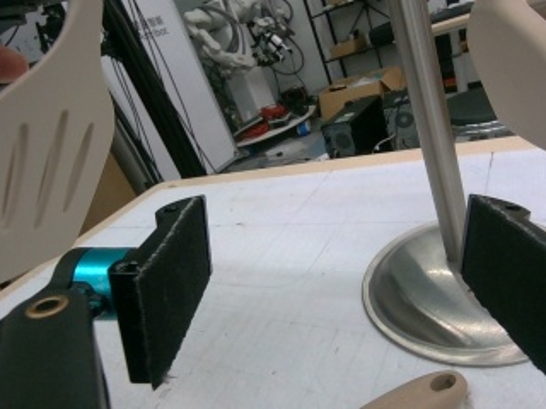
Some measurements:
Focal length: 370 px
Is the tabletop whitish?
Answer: Yes, it is.
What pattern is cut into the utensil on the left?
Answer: It has a row of long, narrow slots.
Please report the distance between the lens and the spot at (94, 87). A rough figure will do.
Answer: Roughly 161 mm.
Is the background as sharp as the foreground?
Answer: No, the background looks softer and a bit blurry.
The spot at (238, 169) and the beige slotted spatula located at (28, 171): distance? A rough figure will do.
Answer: Roughly 2686 mm.
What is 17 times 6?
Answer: 17 times 6 is 102.
